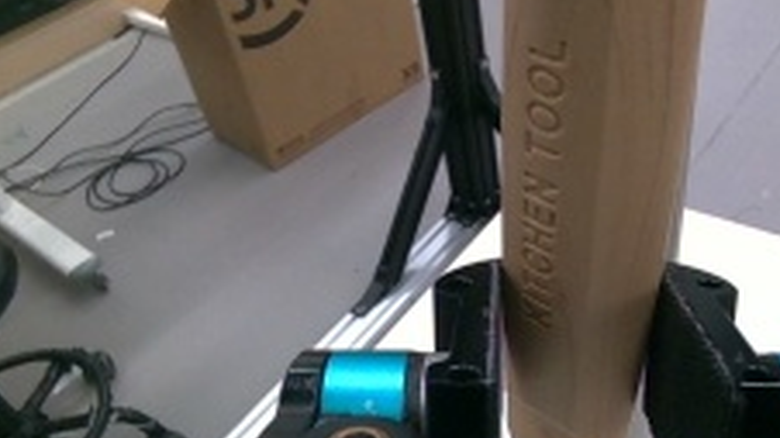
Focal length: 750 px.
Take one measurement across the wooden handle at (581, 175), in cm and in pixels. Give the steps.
Physical span ≈ 2.1 cm
Opposite edges: (506, 173), (682, 178)
Span in pixels = √((682 − 506)² + (178 − 173)²) = 176 px
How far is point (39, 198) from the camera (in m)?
1.791
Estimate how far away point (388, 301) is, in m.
1.448
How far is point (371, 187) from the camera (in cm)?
170.5
